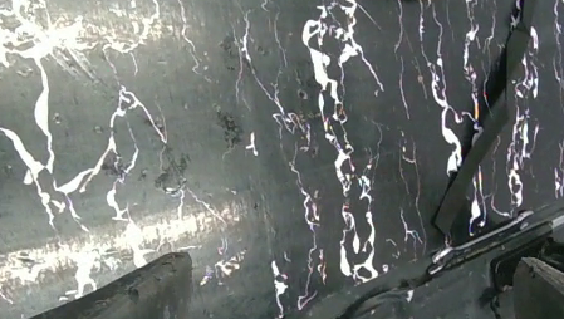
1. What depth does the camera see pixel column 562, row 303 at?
10.3 cm
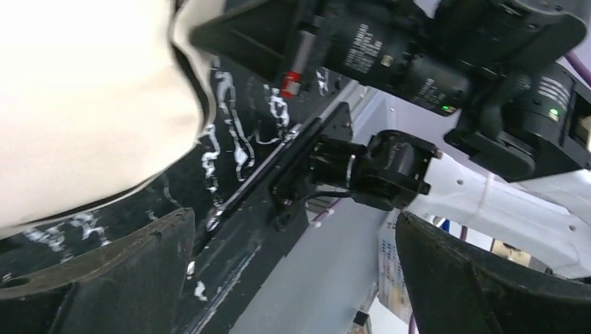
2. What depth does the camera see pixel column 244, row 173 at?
37.6 cm
